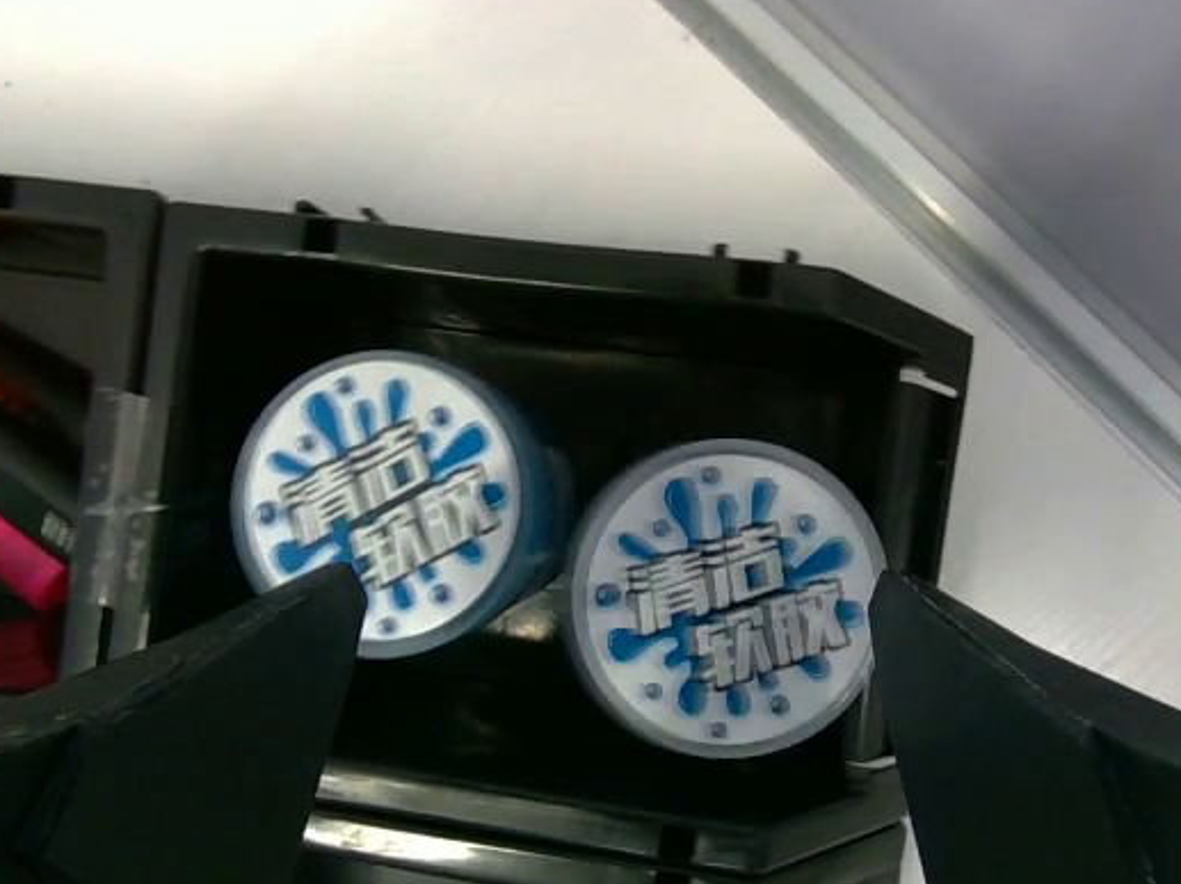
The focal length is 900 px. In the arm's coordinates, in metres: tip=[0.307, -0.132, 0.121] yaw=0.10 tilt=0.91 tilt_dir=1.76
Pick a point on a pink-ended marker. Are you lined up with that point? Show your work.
Pink-ended marker: at (14, 560)
Spot straight below the gripper: (637, 575)
Error right in the picture ≈ -0.182 m
Error up in the picture ≈ -0.001 m
Picture right, in the arm's axes = (cos(yaw), sin(yaw)) = (cos(0.10), sin(0.10)) = (0.995, 0.100)
Picture up, in the arm's axes = (-sin(yaw), cos(yaw)) = (-0.100, 0.995)
Move = error right * picture right + error up * picture up = -0.182 * (0.995, 0.100) + (-0.001) * (-0.100, 0.995) = (-0.181, -0.019) m
Target = tip + move = (0.307, -0.132) + (-0.181, -0.019) = (0.126, -0.151) m
Distance to move = sqrt((-0.181)^2 + (-0.019)^2) = 0.182 m
Lined up (within 0.02 m)? 0.182 >= 0.02, so no
